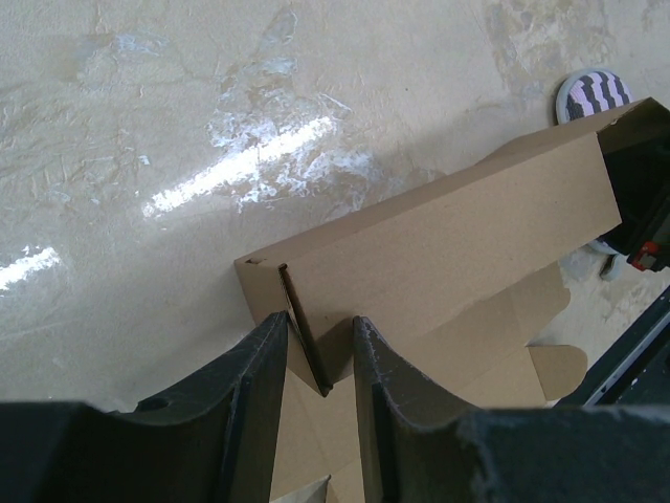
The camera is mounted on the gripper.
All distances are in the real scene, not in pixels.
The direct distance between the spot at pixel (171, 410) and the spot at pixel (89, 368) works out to 160 mm.
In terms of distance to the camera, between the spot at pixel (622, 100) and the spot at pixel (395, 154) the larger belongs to the spot at pixel (622, 100).
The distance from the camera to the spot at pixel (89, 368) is 193 mm.
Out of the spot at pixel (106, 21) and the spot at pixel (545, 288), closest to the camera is the spot at pixel (106, 21).
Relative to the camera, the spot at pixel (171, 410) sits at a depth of 67 mm.
